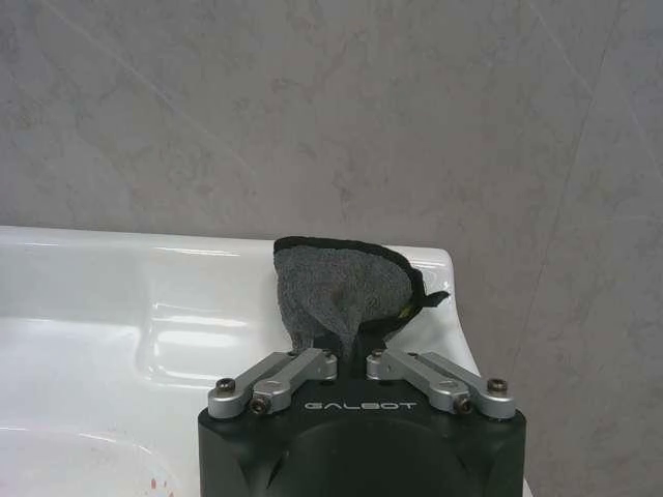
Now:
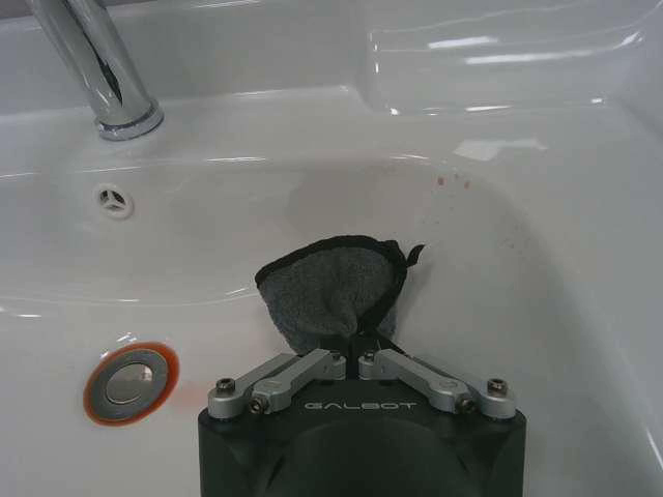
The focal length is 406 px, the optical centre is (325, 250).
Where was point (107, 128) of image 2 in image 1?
out of view
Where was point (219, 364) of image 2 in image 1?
out of view
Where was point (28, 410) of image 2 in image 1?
out of view
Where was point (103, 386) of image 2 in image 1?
out of view
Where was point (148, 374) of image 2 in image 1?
out of view
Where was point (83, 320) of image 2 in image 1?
out of view
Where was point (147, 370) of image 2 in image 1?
out of view
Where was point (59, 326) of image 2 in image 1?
out of view
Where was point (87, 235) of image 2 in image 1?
out of view
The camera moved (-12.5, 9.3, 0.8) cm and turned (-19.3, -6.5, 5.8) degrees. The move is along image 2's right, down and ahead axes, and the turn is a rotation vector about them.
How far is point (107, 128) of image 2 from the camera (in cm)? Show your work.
In image 1: out of view, so can't triangulate
Estimated depth ≈ 30.7 cm
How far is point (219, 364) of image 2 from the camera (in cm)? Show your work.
In image 1: out of view, so can't triangulate
Estimated depth ≈ 29.9 cm
